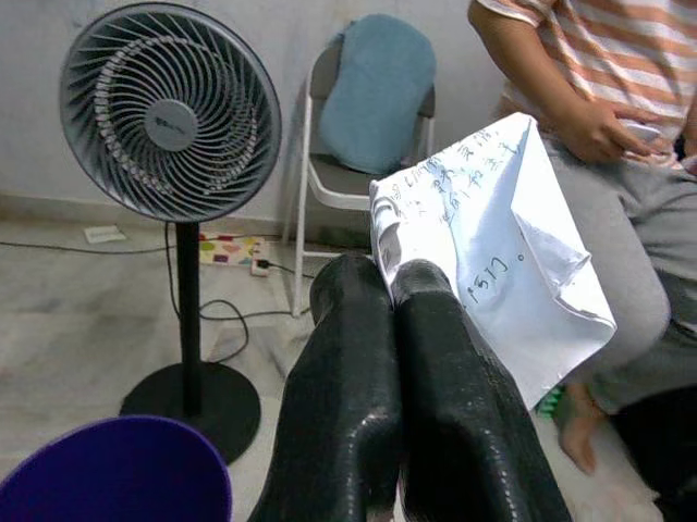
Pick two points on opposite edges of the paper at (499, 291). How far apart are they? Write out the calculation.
Physical size ≈ 6.5 cm
Edge pixels: (438, 153), (544, 393)
Apparent size = √((544 - 438)² + (393 - 153)²) = 262 px
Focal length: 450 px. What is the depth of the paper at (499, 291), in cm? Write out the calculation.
Depth = focal length × physical size / apparent size = 450 × 6.5 / 262 = 11.2 cm
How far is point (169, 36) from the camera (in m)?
0.499
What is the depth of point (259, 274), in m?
1.408
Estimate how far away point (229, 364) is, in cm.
108.5
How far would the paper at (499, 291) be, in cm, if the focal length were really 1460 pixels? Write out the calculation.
Depth = focal length × physical size / apparent size = 1460 × 6.5 / 262 = 36.2 cm
